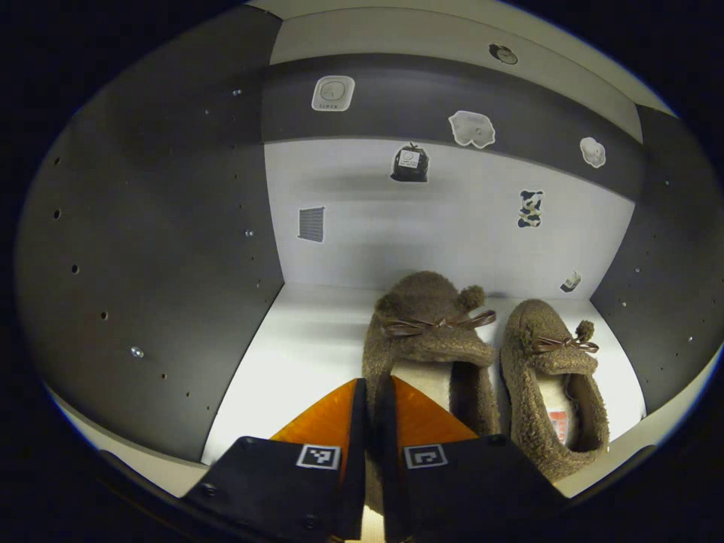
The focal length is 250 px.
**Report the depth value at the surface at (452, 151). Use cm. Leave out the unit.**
19.6

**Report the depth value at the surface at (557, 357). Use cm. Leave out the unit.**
12.4

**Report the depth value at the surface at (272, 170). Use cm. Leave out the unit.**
22.3

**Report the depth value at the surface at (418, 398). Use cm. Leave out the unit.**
10.4

